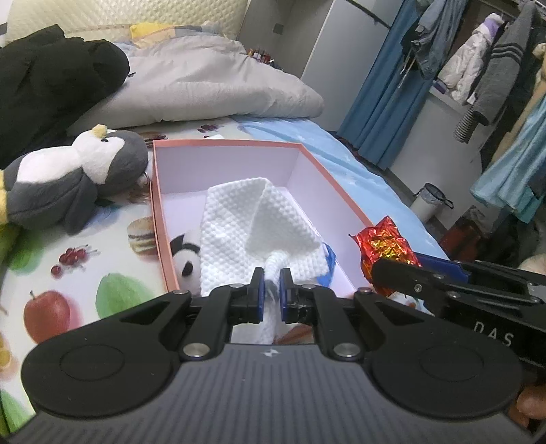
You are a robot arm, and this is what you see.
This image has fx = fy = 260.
Check: the small bin seen at 428,202 nearer than 410cm to camera? True or false?
=> true
Depth estimate for the open pink box seen at 225,145, please. Tell me briefly.
=> Maybe 45.6cm.
How far is the small bin seen at 428,202 away from the small panda plush seen at 184,254? Tell me briefly.
=> Estimated: 195.8cm.
is the white waffle-textured cloth seen at 254,222 further away than 10cm from cam
True or false?
=> true
What's nearer the camera in this picture, the point at 277,28 or the small panda plush seen at 184,254? Answer in a sentence.
=> I'd say the small panda plush seen at 184,254.
If I'm looking through this camera, how far away is the point at 89,279? Answer in a sentence.
=> I'd say 29.2cm.
The point at 488,238 closer than 200cm to the lens? True or false?
=> true
